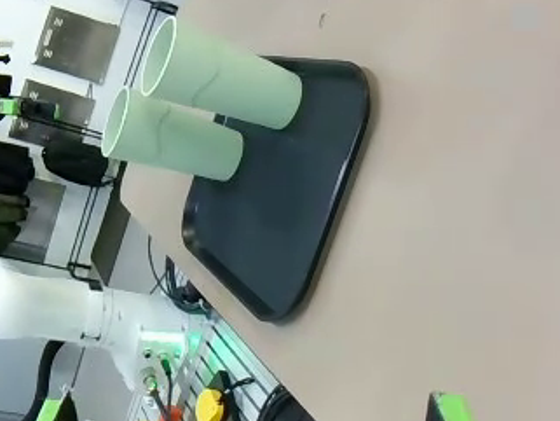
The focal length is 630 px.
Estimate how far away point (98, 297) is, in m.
1.068
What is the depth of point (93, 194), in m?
4.573
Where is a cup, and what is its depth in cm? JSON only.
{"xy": [192, 69], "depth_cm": 59.9}
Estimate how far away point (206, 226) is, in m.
0.813
